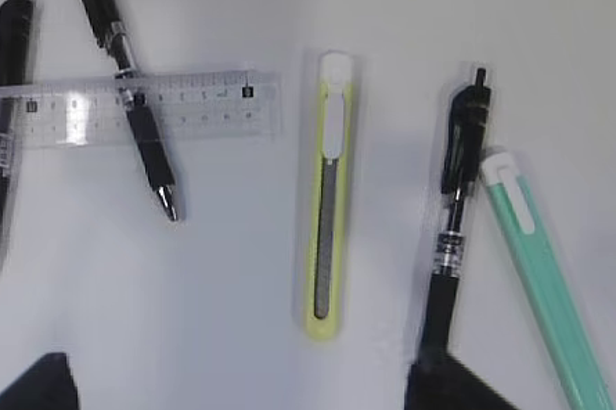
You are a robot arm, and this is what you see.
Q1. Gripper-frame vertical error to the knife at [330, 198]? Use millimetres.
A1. You'd move 40 mm down.

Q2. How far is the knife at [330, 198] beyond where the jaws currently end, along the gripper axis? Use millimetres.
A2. 179 mm ahead.

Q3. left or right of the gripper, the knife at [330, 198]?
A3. Right for the knife at [330, 198].

